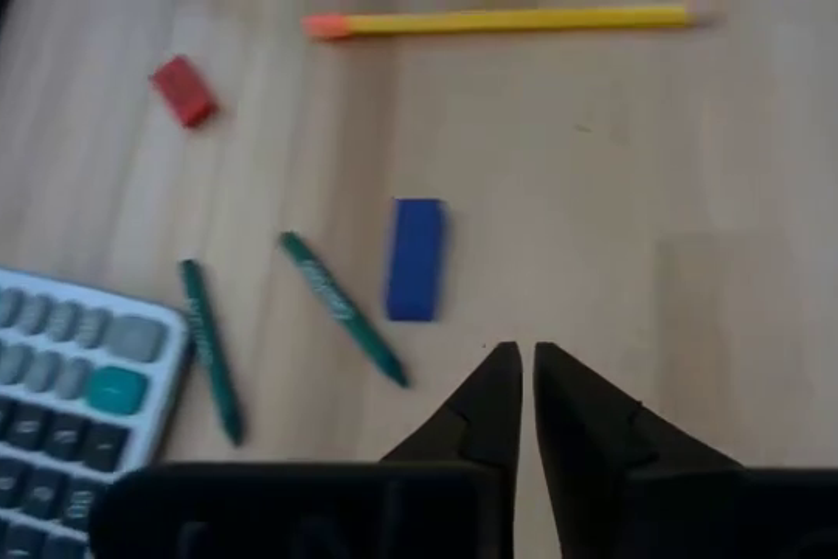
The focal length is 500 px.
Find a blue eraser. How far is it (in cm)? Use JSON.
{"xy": [416, 258], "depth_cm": 19.9}
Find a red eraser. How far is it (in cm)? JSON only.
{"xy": [185, 90], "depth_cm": 25.4}
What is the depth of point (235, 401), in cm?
20.5
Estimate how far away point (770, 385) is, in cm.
16.5
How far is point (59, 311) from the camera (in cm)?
21.3
